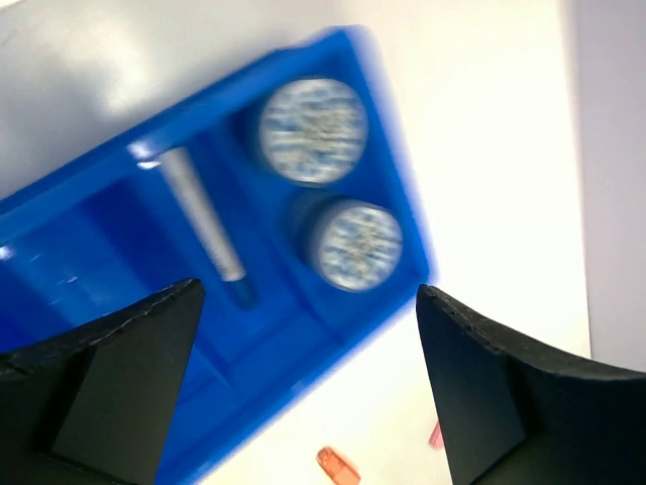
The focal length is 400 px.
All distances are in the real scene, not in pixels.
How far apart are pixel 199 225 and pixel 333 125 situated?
11.4cm

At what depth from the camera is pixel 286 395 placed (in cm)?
27.4

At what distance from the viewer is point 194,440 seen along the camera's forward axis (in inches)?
10.72

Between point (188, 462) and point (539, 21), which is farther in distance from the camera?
point (539, 21)

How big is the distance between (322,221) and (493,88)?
0.265 meters

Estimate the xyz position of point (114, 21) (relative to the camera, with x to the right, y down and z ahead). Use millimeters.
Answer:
(-123, -132, 231)

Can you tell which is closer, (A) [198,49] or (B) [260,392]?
(A) [198,49]

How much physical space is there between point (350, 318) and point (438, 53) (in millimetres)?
249

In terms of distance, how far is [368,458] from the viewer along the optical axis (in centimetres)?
48.9

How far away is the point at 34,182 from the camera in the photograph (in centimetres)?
23.5

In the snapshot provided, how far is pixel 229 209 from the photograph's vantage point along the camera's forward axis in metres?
0.295

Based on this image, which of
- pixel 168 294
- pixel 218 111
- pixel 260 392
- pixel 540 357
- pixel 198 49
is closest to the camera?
pixel 540 357

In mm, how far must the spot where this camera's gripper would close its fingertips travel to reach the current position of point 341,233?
123

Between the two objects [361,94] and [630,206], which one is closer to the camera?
[361,94]

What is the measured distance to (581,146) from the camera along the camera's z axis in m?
0.501

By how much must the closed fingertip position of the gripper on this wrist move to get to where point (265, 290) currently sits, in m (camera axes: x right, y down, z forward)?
(-0.042, 0.020, 0.184)

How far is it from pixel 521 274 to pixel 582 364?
511 mm

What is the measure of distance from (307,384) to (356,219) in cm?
12.1

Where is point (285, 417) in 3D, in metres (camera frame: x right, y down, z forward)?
(-0.038, 0.172, 0.397)

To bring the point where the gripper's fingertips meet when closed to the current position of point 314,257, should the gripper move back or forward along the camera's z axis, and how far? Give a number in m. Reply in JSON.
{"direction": "forward", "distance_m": 0.119}

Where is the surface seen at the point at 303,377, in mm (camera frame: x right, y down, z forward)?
(-14, 92, 278)

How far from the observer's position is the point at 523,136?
450 mm

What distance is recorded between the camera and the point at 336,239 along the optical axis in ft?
0.879

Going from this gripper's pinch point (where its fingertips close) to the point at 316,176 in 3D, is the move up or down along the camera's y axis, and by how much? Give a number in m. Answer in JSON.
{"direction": "up", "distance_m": 0.060}

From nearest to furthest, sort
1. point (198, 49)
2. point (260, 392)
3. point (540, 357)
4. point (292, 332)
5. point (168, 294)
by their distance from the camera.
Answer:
point (540, 357)
point (168, 294)
point (198, 49)
point (260, 392)
point (292, 332)

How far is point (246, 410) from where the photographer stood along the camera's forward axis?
0.274 meters

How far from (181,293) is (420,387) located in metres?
0.433
